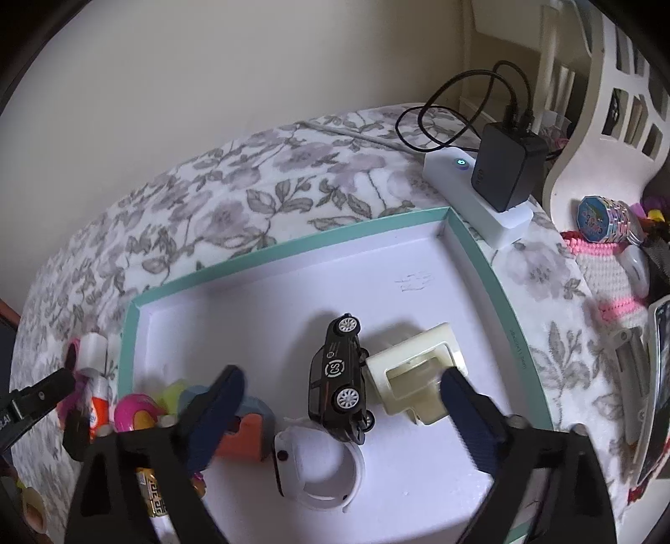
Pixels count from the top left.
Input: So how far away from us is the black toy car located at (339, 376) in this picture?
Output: 11.8 cm
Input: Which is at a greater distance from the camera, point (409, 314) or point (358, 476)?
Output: point (409, 314)
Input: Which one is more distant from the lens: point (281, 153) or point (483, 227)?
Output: point (281, 153)
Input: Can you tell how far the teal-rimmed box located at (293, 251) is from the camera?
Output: 18.7 cm
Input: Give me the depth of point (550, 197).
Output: 19.6 cm
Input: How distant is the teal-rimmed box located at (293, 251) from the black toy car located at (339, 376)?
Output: 10.5 cm
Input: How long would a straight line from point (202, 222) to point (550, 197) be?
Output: 39.1 cm
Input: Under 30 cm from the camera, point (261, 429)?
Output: yes
